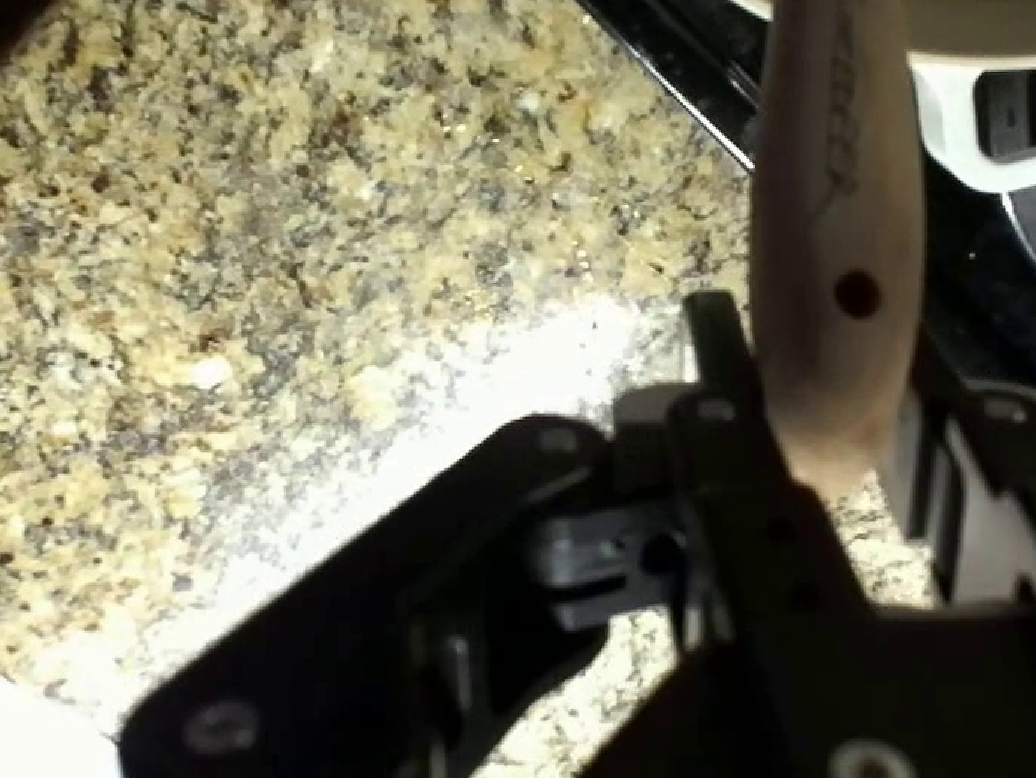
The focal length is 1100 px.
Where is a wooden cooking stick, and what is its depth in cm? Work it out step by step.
Pixel: (836, 246)
Opposite edges: (761, 110), (914, 110)
Size in pixels = 914 − 761 = 153 px
True size ≈ 2.1 cm
Distance = focal length × true size ÷ size in pixels = 1100 × 2.1 ÷ 153 = 15.1 cm
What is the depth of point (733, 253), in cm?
45.0
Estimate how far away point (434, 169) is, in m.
0.42
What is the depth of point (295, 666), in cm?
8.8
